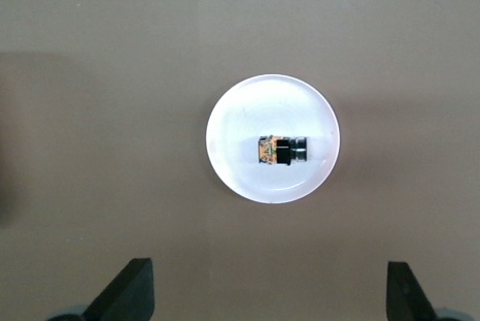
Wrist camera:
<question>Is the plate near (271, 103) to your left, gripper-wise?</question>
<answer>Yes.</answer>
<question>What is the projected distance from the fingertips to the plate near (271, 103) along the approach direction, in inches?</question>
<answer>16.0</answer>
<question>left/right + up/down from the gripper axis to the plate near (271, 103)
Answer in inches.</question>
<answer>left: 1.0, up: 1.7</answer>
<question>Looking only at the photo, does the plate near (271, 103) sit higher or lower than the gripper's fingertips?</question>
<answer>Higher.</answer>
